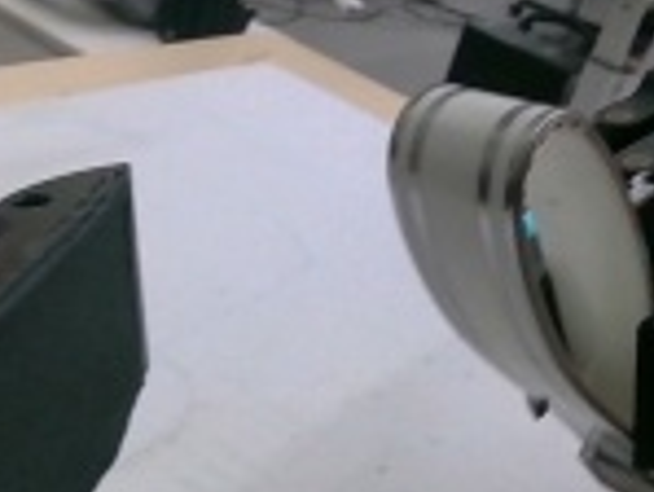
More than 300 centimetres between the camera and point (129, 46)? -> no
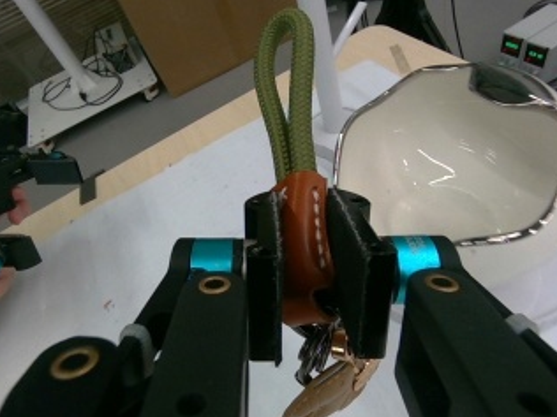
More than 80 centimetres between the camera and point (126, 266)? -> no
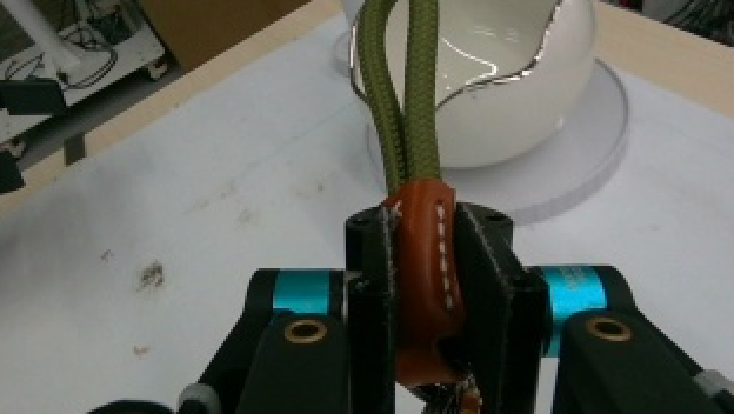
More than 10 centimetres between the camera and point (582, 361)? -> no
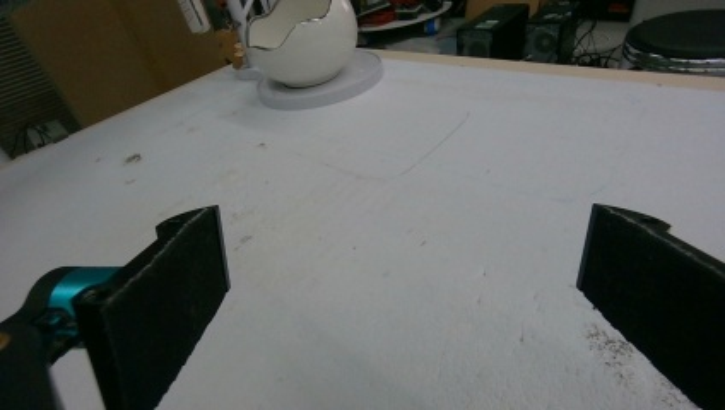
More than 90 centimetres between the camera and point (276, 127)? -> no
